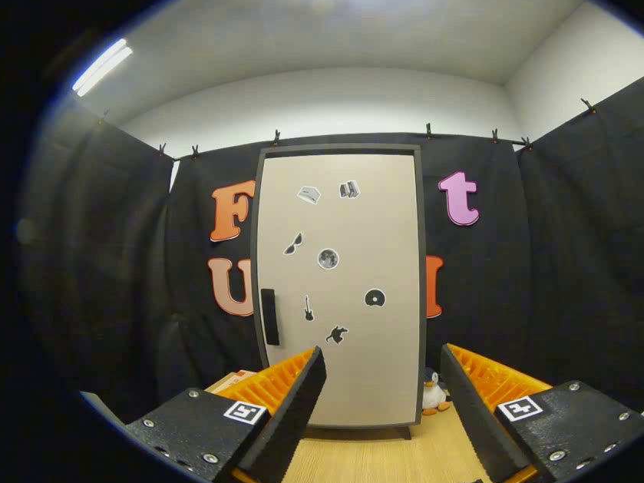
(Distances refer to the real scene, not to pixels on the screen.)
The segment joining pixel [330, 252] and pixel [546, 98] has a length of 179.0 cm.
The camera's distance to the dark handle @ [270, 316] comes out to 52.2 cm.
The distance from the dark handle @ [270, 316] to the tall shoe cabinet @ [341, 282] is 18.1 cm.
The estimated depth of the tall shoe cabinet @ [341, 282] from the camera is 52.1 cm.
